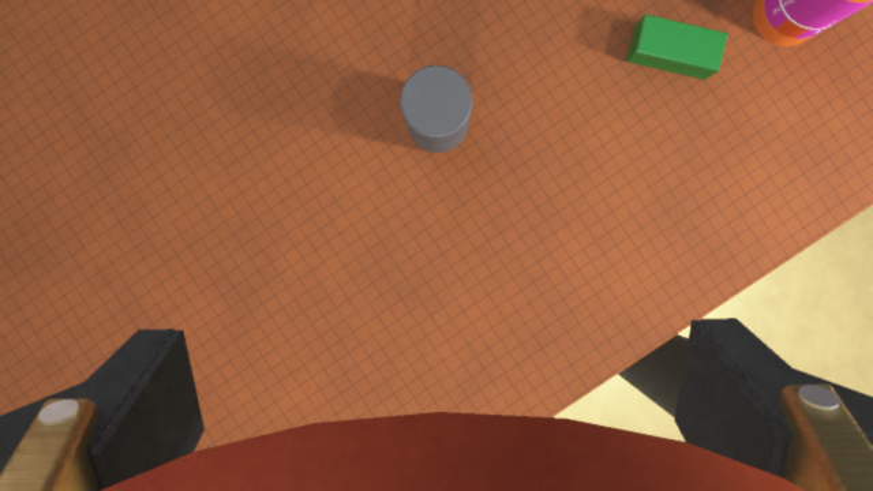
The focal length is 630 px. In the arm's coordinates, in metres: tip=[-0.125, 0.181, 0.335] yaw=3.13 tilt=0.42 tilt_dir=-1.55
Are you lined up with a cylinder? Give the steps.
Cylinder: at (437, 108)
Spot straight below the gripper: (444, 278)
Gap right in the image ≈ -0.001 m
Gap up in the image ≈ 0.097 m
Image right, in the arm's axes = (cos(yaw), sin(yaw)) = (cos(3.13), sin(3.13)) = (-1.000, 0.012)
Image up, in the arm's axes = (-sin(yaw), cos(yaw)) = (-0.012, -1.000)
Move = gap right × image right + gap up × image up = -0.001 × (-1.000, 0.012) + 0.097 × (-0.012, -1.000) = (0.000, -0.097) m
Goal = tip + move = (-0.125, 0.181) + (0.000, -0.097) = (-0.125, 0.084) m
Length of the move = √(0.000² + (-0.097)²) = 0.097 m
Lined up (within 0.02 m)? 0.097 ≥ 0.02, so no
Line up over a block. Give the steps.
Block: at (677, 47)
Spot straight below the gripper: (444, 278)
Gap right in the image ≈ 0.143 m
Gap up in the image ≈ 0.138 m
Image right, in the arm's axes = (cos(yaw), sin(yaw)) = (cos(3.13), sin(3.13)) = (-1.000, 0.012)
Image up, in the arm's axes = (-sin(yaw), cos(yaw)) = (-0.012, -1.000)
Move = gap right × image right + gap up × image up = 0.143 × (-1.000, 0.012) + 0.138 × (-0.012, -1.000) = (-0.145, -0.136) m
Goal = tip + move = (-0.125, 0.181) + (-0.145, -0.136) = (-0.270, 0.045) m
Length of the move = √((-0.145)² + (-0.136)²) = 0.199 m
Lined up already (within 0.02 m)? 0.199 ≥ 0.02, so no
